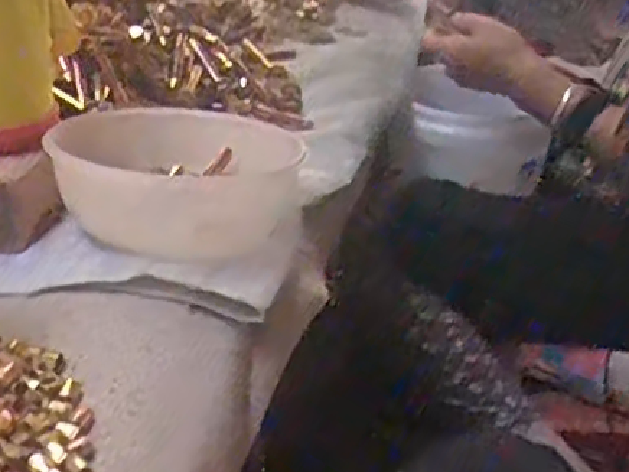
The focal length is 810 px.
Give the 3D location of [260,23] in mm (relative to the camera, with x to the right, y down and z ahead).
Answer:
(-59, -230, 885)

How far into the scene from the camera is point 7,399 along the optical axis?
0.368 m

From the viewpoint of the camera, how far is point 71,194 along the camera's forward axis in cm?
45.3

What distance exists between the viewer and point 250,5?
35.54 inches

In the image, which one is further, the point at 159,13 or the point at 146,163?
the point at 159,13

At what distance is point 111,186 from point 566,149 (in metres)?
0.554

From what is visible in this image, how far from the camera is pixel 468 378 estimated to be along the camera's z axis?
883 mm

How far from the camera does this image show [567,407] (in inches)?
34.52

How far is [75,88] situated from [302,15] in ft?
1.379

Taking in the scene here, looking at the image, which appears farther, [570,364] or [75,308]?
[570,364]

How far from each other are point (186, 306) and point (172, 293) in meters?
0.010

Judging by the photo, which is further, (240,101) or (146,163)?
(240,101)

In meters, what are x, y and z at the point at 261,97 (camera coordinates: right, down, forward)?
(-0.047, -0.123, 0.726)

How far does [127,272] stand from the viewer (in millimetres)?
443

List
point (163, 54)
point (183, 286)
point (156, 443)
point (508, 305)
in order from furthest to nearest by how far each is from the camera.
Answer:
1. point (508, 305)
2. point (163, 54)
3. point (183, 286)
4. point (156, 443)

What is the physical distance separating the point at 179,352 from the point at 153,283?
0.145 ft

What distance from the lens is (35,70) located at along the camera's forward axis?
49.6cm

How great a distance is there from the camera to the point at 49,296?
0.442m

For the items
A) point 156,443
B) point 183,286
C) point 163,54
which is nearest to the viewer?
point 156,443

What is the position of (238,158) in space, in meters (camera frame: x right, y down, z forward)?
(-0.050, -0.052, 0.536)

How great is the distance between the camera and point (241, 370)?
1.414 feet

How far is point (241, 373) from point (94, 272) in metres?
0.102

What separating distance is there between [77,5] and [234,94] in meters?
0.151
